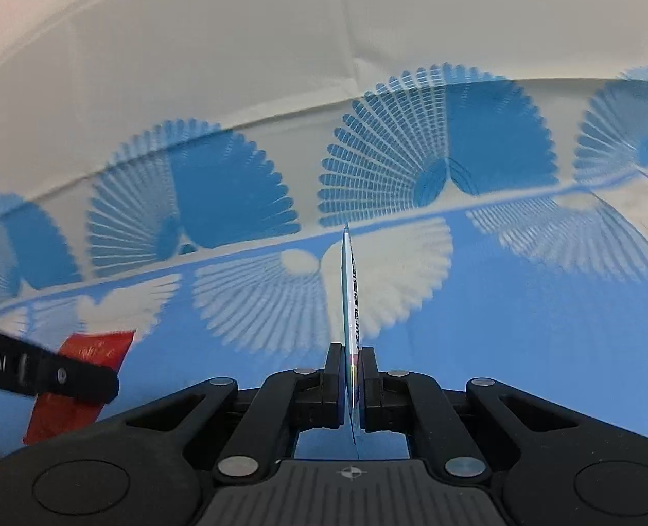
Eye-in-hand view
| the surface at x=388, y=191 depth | 396 millimeters. |
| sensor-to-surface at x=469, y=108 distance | 354 millimeters. |
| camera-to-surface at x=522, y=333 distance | 248 millimeters. |
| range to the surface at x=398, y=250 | 364 millimeters. |
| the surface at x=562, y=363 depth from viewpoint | 215 millimeters. |
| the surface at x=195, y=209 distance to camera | 411 millimeters. |
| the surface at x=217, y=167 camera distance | 392 millimeters. |
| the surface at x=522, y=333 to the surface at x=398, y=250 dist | 150 millimeters. |
